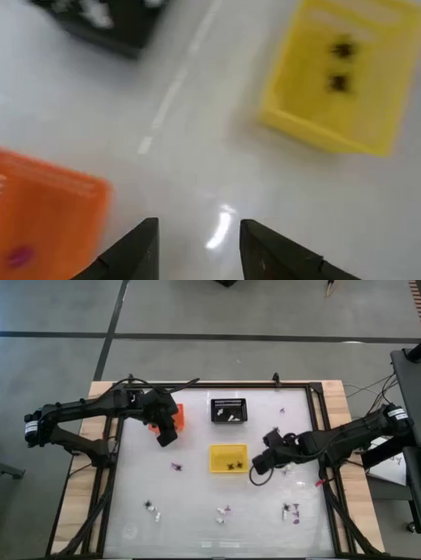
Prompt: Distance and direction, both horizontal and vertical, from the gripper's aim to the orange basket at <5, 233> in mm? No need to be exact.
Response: left: 157 millimetres, down: 88 millimetres

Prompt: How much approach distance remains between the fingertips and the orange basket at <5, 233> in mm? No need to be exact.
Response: 150 millimetres

